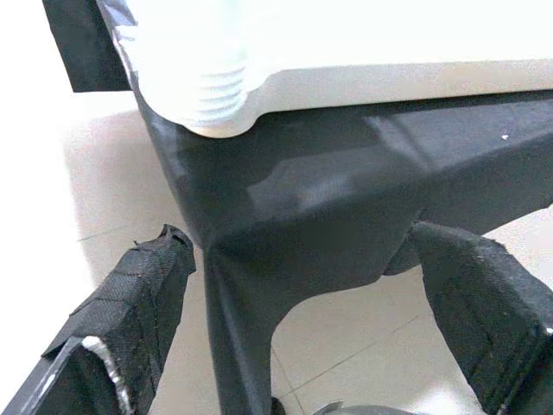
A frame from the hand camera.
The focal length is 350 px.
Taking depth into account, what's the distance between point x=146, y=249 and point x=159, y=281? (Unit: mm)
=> 10 mm
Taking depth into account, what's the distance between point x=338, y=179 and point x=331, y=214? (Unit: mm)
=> 23 mm
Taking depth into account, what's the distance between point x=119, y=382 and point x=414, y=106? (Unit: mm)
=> 274 mm
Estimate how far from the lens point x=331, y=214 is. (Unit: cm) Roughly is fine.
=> 20 cm
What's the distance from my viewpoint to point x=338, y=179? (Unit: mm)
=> 211 mm
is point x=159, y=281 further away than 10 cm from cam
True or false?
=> false
